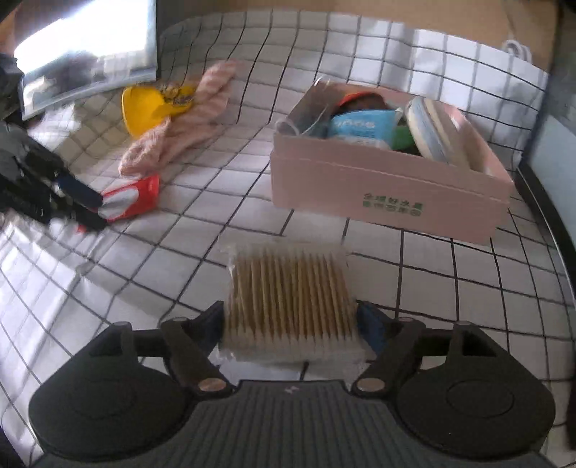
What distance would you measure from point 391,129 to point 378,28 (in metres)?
0.22

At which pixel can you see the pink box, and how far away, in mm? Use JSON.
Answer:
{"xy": [389, 194], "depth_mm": 198}

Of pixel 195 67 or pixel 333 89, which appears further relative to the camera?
pixel 195 67

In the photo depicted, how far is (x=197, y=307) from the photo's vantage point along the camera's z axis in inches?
6.47

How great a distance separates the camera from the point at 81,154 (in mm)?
323

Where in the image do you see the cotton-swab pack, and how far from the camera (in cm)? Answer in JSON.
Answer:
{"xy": [290, 306], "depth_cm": 12.4}

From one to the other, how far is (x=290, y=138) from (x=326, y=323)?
0.14 m

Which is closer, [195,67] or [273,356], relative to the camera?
[273,356]

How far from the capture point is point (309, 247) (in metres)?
0.15

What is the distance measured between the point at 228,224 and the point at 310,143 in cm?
9.2

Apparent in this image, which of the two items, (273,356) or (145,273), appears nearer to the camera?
(273,356)

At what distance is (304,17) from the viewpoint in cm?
30.7

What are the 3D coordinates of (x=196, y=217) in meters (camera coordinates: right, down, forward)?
(-0.082, -0.024, 0.223)

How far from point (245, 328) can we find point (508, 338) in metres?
0.19

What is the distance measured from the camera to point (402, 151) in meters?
0.24

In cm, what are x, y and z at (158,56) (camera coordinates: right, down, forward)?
(-19.1, -27.6, 28.2)

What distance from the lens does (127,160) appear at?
25.7 centimetres

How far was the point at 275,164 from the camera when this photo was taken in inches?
8.00

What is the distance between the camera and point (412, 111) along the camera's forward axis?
215 mm
